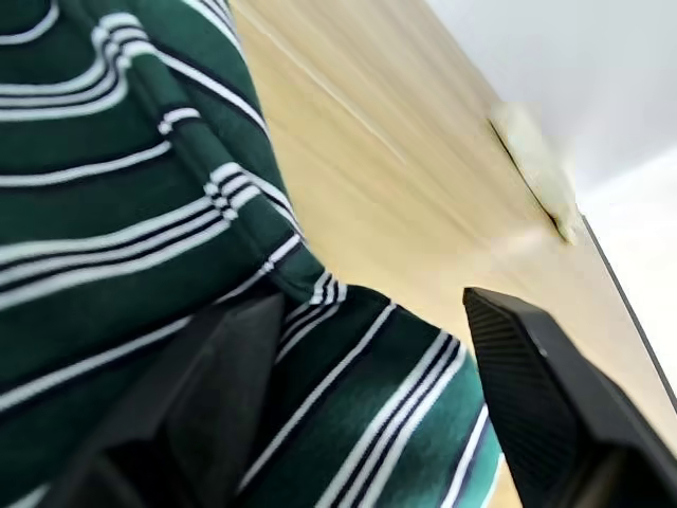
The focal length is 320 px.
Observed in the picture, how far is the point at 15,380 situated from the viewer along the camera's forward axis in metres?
0.063

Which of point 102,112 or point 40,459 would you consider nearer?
point 40,459

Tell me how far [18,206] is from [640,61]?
68.5 centimetres

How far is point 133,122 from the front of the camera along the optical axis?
94mm

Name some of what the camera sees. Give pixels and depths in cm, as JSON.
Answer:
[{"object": "striped cloth", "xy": [127, 212], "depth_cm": 8.7}]

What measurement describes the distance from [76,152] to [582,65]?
0.631 m

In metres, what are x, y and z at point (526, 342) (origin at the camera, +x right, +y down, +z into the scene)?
(0.036, 0.014, 0.065)

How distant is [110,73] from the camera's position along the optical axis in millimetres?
95

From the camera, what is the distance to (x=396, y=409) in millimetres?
95

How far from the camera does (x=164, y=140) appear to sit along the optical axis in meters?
0.097

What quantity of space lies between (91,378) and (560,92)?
66.0cm

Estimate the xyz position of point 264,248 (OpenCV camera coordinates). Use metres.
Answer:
(-0.026, -0.008, 0.100)

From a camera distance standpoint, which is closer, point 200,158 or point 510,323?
point 510,323

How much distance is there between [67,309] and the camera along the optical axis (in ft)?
0.238

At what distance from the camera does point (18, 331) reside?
66mm

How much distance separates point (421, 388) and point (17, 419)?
0.097m

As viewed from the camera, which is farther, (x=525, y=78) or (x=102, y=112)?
(x=525, y=78)

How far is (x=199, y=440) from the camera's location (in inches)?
2.36
